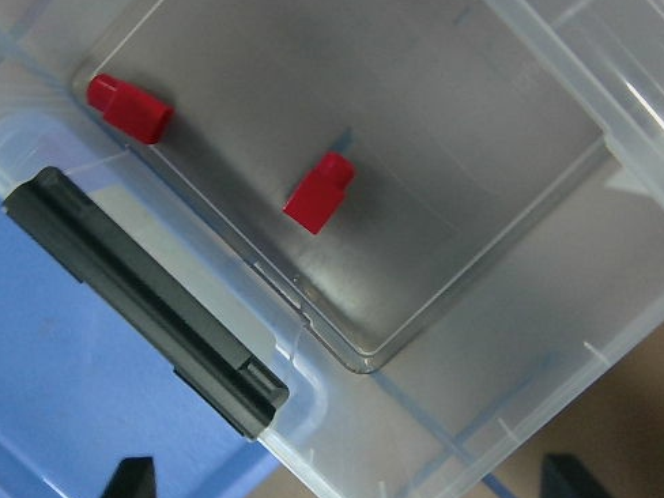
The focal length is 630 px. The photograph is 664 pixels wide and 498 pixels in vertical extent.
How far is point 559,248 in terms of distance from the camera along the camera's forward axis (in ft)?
1.63

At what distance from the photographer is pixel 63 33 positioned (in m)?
0.43

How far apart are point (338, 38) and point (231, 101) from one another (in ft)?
0.30

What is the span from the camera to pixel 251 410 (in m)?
0.34

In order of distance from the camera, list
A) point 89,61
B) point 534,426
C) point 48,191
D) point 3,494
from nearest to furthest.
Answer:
point 48,191, point 534,426, point 89,61, point 3,494

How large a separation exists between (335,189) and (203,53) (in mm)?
143

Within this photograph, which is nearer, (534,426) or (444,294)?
(534,426)

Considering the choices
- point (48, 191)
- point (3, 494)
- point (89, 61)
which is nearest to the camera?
point (48, 191)

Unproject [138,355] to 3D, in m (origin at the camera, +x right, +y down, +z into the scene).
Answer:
(-0.159, 0.087, 0.511)

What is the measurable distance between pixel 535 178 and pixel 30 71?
37.5 cm

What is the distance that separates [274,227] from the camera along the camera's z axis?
1.605 feet

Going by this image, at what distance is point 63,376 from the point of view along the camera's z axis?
0.51m

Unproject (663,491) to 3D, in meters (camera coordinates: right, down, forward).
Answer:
(0.276, 0.202, 0.540)

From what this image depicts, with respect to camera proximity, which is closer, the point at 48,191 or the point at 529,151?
the point at 48,191

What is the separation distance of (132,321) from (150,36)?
23.9cm

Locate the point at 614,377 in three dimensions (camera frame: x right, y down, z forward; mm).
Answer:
(228, 104, 521)

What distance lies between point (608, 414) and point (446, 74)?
1.000ft

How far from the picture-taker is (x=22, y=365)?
20.10 inches

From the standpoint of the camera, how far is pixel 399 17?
1.517 feet

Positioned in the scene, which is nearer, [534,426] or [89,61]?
[534,426]

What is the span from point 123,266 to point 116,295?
0.62 inches

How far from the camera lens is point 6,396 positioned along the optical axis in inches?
20.28

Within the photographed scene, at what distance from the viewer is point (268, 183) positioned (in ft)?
1.58
